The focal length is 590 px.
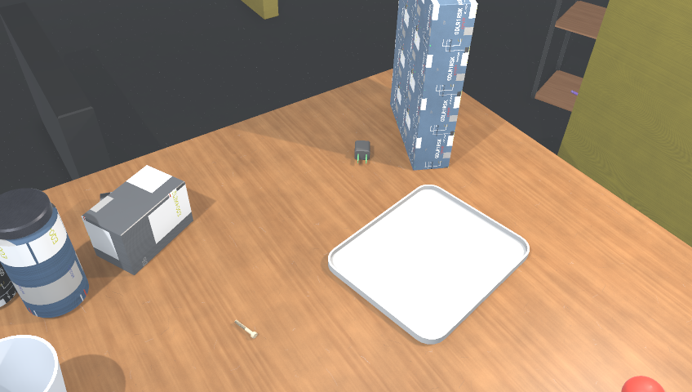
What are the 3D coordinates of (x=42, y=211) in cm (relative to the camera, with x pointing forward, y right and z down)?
(61.9, -31.8, 1.7)

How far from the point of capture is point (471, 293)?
0.74m

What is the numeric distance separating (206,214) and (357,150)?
0.818ft

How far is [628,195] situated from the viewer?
1756 mm

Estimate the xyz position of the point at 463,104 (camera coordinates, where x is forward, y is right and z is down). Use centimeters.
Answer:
(104.8, 20.9, -16.1)

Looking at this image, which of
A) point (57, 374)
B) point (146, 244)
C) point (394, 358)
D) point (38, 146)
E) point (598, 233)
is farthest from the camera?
point (38, 146)

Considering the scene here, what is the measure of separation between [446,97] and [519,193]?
185 millimetres

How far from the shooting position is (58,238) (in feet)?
2.11

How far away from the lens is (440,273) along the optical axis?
75.8 centimetres

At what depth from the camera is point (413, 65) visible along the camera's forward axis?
85.8cm

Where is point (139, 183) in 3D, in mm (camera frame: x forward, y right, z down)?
(768, -268, -16)

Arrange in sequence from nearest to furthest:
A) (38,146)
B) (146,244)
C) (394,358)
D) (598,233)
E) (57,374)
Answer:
(57,374) < (394,358) < (146,244) < (598,233) < (38,146)

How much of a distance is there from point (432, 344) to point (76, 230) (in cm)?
49.9

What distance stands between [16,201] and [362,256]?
408mm

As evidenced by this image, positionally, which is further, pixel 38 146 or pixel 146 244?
pixel 38 146

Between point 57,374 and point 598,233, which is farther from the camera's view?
point 598,233

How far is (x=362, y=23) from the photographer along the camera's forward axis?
2.87m

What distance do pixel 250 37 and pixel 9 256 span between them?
2273 millimetres

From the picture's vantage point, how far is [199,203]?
33.41 inches

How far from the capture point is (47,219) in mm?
626

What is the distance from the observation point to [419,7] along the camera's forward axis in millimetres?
801

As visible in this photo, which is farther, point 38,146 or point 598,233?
point 38,146

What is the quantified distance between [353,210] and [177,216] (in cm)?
24.3
